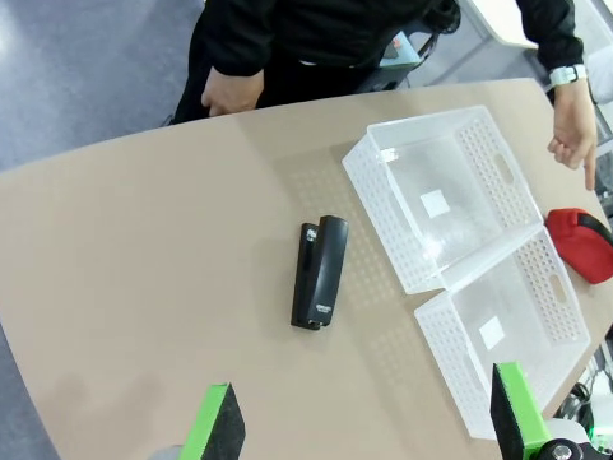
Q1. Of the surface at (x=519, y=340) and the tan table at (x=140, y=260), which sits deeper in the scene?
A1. The surface at (x=519, y=340)

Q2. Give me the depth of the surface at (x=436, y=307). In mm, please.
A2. Approx. 527 millimeters

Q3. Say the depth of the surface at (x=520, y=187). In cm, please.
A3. Approx. 68 centimeters

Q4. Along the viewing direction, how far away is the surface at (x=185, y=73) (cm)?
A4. Approx. 160 centimeters

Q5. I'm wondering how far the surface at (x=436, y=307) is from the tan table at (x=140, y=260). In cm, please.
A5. Approx. 33 centimeters

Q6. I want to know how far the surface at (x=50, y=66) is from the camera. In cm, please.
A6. Approx. 135 centimeters

